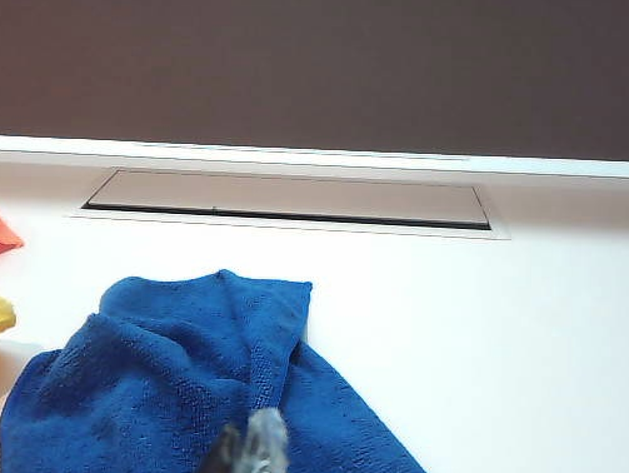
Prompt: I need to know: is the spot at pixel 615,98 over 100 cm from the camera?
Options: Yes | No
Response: No

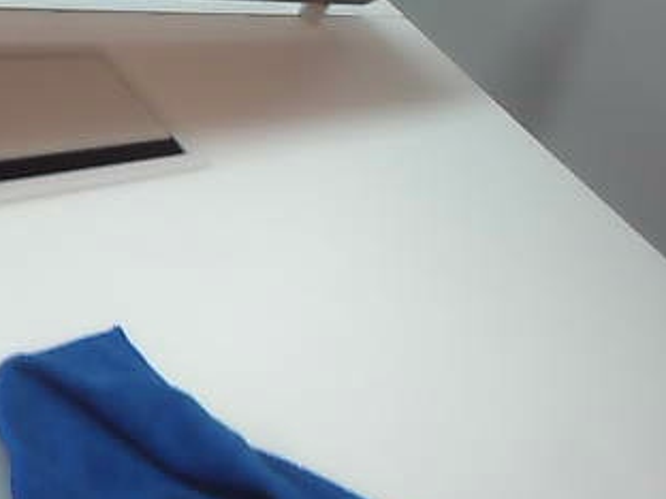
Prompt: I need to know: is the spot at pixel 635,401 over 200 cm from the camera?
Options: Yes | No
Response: No

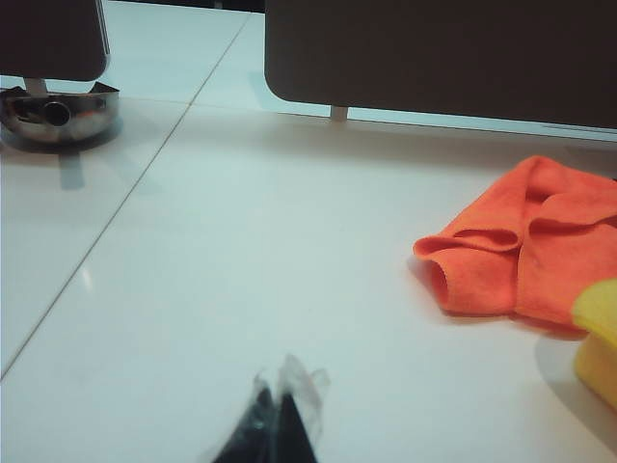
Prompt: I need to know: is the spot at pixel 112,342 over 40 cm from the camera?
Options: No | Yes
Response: No

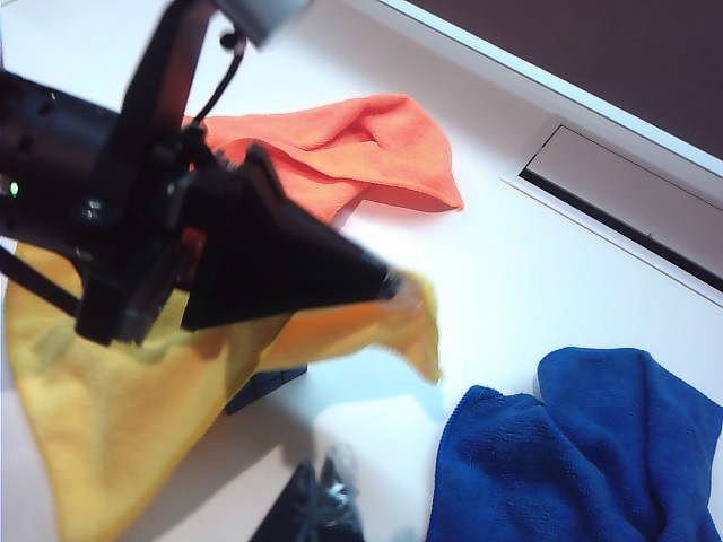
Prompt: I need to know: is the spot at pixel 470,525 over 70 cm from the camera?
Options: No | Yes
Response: No

